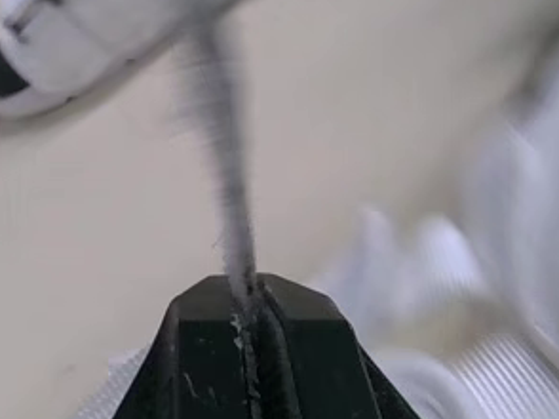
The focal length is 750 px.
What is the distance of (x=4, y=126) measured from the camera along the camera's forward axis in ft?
1.376

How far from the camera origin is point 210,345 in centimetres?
7.3

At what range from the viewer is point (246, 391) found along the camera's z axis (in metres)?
0.069

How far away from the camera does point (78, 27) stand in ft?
1.173

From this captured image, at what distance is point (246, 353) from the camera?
0.254 ft

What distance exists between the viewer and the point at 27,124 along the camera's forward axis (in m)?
0.404

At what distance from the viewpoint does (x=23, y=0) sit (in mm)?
357

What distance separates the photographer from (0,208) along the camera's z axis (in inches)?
14.17

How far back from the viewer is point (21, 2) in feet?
1.174
